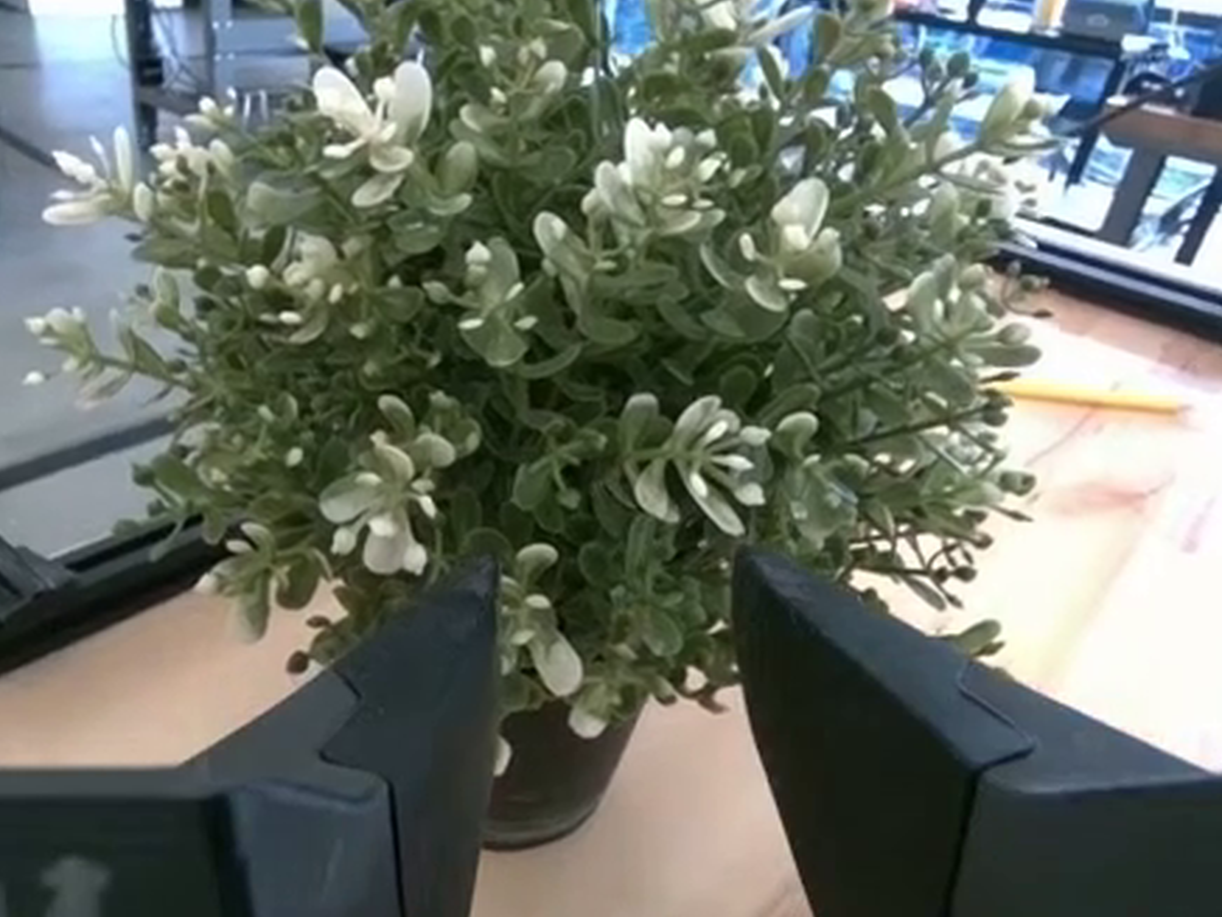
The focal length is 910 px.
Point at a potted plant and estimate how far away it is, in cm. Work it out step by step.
Location: (567, 323)
Opposite edges: (227, 554), (962, 60)
Size in the image = sqrt((962 - 227)**2 + (554 - 60)**2) = 886 px
True size ~ 14.4 cm
Depth = focal length * true size / size in the image = 910 * 14.4 / 886 = 14.8 cm
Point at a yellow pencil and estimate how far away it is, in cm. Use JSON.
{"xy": [1133, 399], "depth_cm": 52.6}
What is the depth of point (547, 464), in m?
0.135
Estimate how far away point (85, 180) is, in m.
0.146
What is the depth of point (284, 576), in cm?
13.7
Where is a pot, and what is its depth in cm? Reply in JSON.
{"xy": [550, 789], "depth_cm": 23.1}
